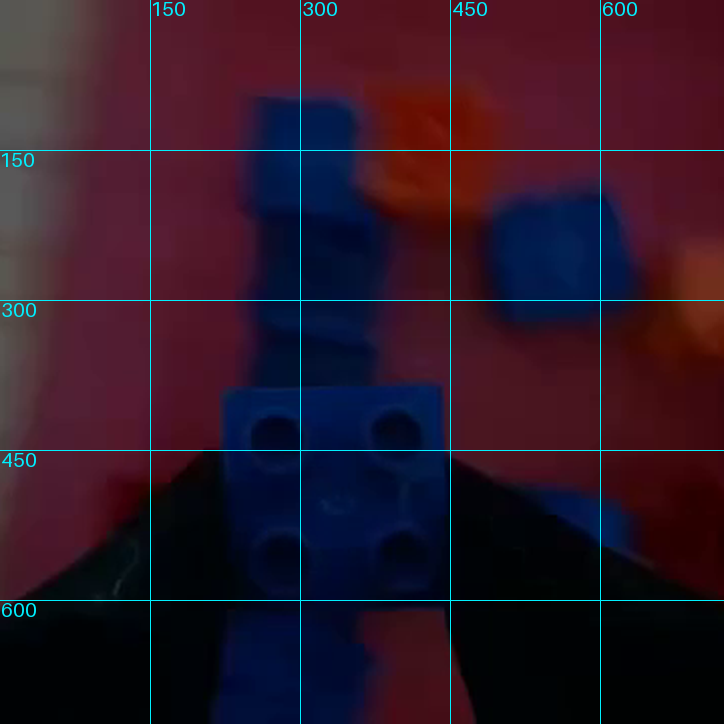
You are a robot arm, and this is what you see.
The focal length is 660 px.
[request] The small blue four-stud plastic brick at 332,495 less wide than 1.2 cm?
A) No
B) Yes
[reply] A
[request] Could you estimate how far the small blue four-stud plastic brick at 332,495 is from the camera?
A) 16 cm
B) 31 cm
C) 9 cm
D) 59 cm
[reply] C
